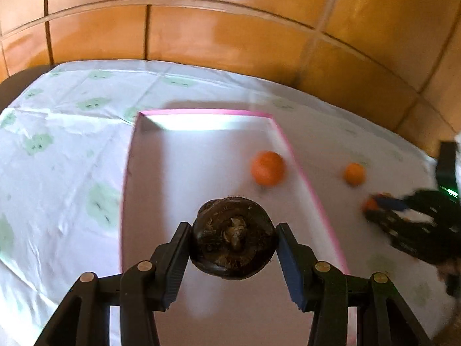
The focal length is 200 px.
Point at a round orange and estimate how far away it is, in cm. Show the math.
Position in the image: (268, 167)
Edge pixels: (250, 168), (285, 168)
Apparent size = 285 − 250 = 35 px
Real size ≈ 3.7 cm
Depth = focal length × real size ÷ apparent size = 200 × 3.7 ÷ 35 = 21.1 cm
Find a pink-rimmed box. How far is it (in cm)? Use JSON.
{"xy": [187, 158], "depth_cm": 23.2}
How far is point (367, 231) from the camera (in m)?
0.230
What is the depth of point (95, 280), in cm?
6.1
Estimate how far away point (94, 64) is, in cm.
35.8
